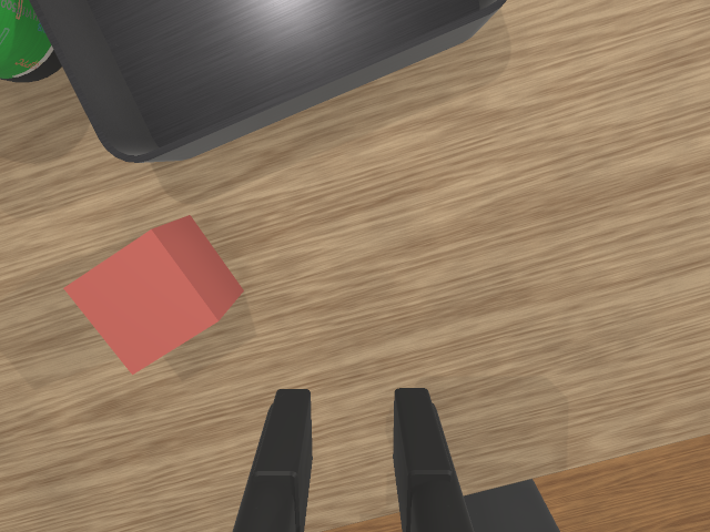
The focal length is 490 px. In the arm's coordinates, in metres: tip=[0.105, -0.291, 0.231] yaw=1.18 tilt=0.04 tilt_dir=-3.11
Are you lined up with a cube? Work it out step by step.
Cube: pixel (156, 293)
Going straight down, the gripper lands at: (357, 259)
Gap right in the picture ≈ -0.094 m
Gap up in the picture ≈ -0.004 m
Picture right, in the arm's axes = (cos(yaw), sin(yaw)) = (cos(1.18), sin(1.18)) = (0.381, 0.925)
Picture up, in the arm's axes = (-sin(yaw), cos(yaw)) = (-0.925, 0.381)
Move = gap right × picture right + gap up × picture up = -0.094 × (0.381, 0.925) + (-0.004) × (-0.925, 0.381) = (-0.032, -0.088) m
New position = tip + move = (0.105, -0.291) + (-0.032, -0.088) = (0.073, -0.379) m
Length of the move = √((-0.032)² + (-0.088)²) = 0.094 m
Lined up (within 0.02 m)? 0.094 ≥ 0.02, so no
